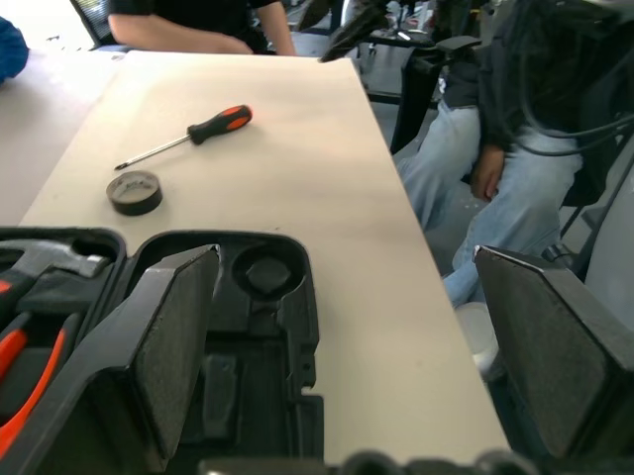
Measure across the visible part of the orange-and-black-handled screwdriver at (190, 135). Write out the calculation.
Actual span ≈ 17.1 cm
Endpoints: (117, 165), (251, 111)
Span in pixels = √((251 − 117)² + (165 − 111)²) = 144 px
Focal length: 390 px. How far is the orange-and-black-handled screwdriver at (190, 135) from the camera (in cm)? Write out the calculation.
Depth = focal length × actual span / span in pixels = 390 × 17.1 / 144 = 46.3 cm
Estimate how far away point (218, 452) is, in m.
0.22
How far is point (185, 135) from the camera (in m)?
0.48
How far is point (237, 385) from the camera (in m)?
0.24
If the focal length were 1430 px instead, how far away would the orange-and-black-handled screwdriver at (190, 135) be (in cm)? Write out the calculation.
Depth = focal length × actual span / span in pixels = 1430 × 17.1 / 144 = 169.8 cm
